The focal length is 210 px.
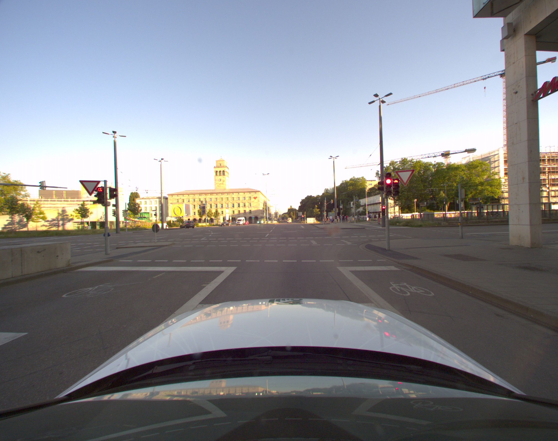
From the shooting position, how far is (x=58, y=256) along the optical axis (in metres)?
6.39

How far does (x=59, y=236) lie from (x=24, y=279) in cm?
3427

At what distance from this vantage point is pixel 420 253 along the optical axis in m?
8.58

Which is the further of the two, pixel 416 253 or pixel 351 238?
pixel 351 238

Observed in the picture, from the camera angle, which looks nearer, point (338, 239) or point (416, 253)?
point (416, 253)

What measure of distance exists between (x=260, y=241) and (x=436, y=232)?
15022mm

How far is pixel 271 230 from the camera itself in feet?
83.0

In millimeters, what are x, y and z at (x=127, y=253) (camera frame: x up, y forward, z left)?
(-1619, 9841, 7320)

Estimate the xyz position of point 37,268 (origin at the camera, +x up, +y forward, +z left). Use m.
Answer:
(-1.35, 5.85, 6.87)

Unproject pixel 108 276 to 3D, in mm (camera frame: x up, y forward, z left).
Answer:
(-1561, 5806, 4842)

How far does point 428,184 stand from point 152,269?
84052mm

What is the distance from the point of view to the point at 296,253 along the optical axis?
940cm

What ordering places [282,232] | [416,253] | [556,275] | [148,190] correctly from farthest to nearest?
[148,190] → [282,232] → [416,253] → [556,275]

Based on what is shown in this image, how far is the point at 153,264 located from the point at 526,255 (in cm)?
1330

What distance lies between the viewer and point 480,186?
5964cm

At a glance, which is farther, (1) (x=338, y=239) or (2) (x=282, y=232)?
(2) (x=282, y=232)

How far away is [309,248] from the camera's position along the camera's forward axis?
1089 centimetres

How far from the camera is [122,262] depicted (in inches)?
304

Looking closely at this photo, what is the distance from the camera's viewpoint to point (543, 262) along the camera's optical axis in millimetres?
6620

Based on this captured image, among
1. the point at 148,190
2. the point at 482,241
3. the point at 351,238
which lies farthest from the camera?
the point at 148,190

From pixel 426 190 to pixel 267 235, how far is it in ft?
251

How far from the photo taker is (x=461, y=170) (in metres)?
62.3

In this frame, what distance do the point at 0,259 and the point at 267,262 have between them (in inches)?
269
